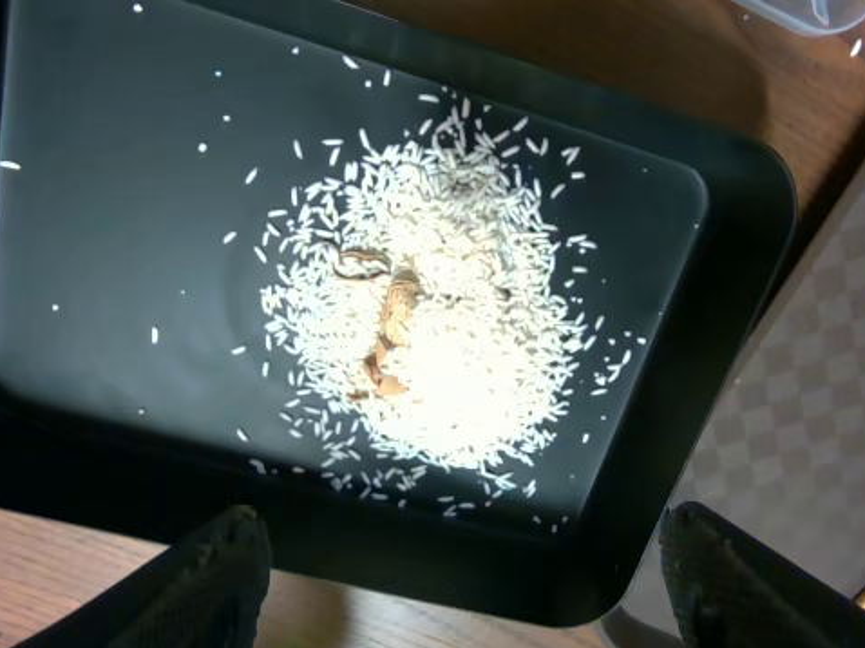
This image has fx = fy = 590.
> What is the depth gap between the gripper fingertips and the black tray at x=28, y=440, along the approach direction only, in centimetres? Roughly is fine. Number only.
11
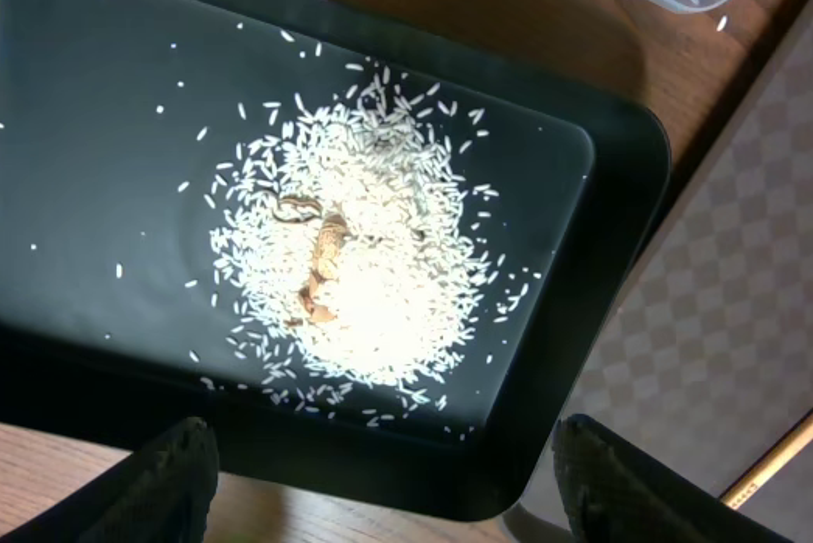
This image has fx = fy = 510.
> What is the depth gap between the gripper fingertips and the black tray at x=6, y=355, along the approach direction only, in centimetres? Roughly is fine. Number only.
12
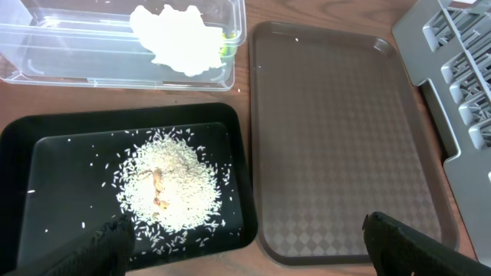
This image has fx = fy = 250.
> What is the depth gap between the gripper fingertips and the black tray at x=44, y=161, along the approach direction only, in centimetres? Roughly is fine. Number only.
19
